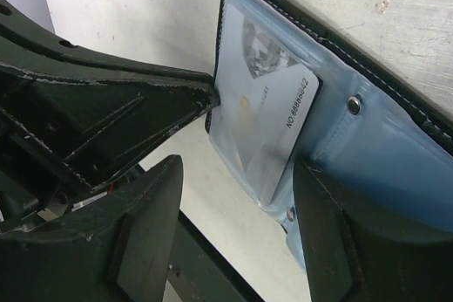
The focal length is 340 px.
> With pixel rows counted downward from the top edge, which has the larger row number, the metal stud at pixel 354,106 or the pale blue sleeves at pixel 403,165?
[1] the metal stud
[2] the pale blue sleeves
[2]
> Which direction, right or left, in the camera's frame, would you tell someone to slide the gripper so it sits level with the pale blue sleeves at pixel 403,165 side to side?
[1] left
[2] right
[2]
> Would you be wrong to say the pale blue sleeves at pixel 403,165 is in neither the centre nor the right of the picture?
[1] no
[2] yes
[2]
